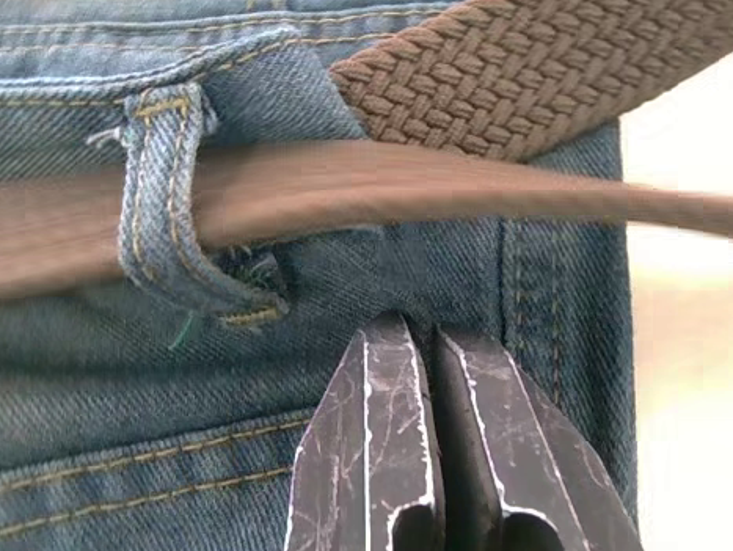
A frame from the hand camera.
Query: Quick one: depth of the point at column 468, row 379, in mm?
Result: The point at column 468, row 379 sits about 73mm away.
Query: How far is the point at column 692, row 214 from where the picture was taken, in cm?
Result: Approximately 7.8cm.
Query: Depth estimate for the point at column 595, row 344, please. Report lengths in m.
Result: 0.098m or so.
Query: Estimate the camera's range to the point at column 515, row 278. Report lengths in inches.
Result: Roughly 4.0in.
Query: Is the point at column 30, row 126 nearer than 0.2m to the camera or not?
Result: yes
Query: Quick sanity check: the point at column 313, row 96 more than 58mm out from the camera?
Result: yes
